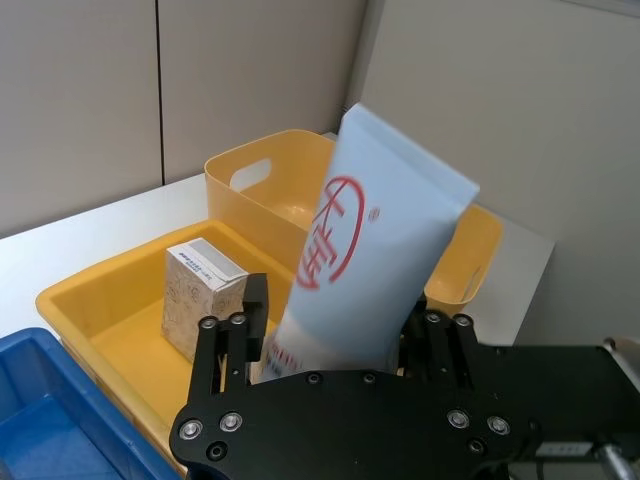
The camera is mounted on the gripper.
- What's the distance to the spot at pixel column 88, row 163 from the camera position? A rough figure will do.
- Maybe 46 centimeters.
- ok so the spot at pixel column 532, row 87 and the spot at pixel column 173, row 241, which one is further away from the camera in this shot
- The farther one is the spot at pixel column 532, row 87.
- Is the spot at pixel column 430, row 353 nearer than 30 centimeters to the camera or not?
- yes
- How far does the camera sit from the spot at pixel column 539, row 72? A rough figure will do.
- About 61 centimeters.
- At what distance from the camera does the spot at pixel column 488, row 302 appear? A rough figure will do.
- Close to 52 centimeters.
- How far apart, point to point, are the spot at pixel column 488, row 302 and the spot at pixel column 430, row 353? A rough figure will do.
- ~42 centimeters
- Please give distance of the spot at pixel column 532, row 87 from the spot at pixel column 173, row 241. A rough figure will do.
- 60 centimeters or so.
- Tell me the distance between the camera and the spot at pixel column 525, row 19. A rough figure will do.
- I'd say 60 centimeters.
